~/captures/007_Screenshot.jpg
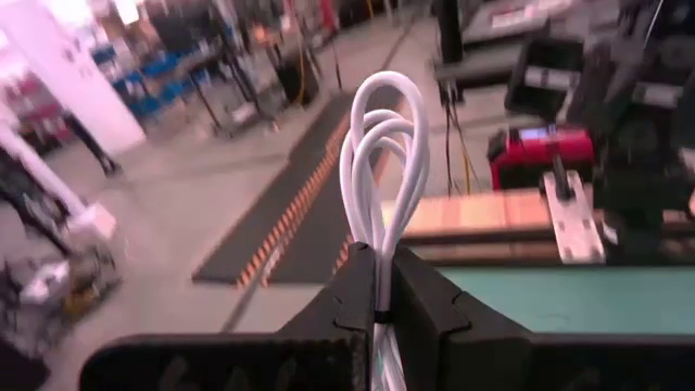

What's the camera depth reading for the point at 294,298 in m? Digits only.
1.81
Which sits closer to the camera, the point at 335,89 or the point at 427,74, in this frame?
point at 427,74
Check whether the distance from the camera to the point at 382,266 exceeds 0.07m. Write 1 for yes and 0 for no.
1
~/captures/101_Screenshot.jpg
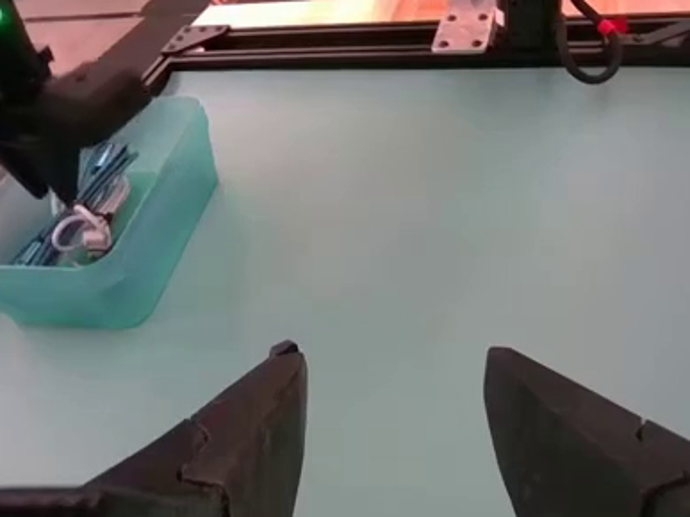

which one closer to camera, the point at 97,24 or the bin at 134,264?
bin at 134,264
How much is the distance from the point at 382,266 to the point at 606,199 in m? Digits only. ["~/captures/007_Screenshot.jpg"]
0.40
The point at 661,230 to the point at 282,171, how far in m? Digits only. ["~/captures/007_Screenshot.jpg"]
2.79
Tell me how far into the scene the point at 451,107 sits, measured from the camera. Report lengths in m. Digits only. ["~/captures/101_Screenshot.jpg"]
0.49
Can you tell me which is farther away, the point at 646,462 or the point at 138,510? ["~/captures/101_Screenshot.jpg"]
point at 646,462
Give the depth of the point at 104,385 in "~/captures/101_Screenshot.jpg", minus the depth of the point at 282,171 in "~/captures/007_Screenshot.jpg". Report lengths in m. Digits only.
-2.68
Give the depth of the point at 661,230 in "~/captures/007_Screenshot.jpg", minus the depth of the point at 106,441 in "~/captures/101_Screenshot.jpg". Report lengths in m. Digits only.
0.09
